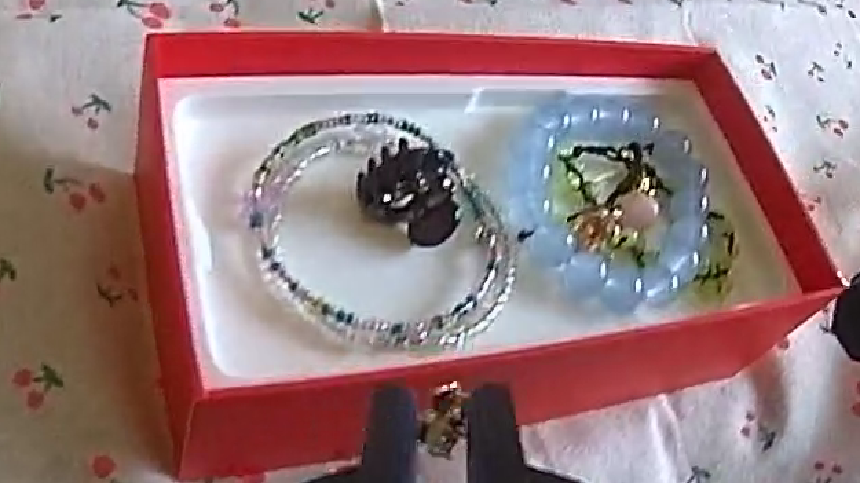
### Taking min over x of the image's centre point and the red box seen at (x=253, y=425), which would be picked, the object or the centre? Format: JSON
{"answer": "the object"}

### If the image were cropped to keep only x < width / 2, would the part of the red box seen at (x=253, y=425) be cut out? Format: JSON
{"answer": "no"}

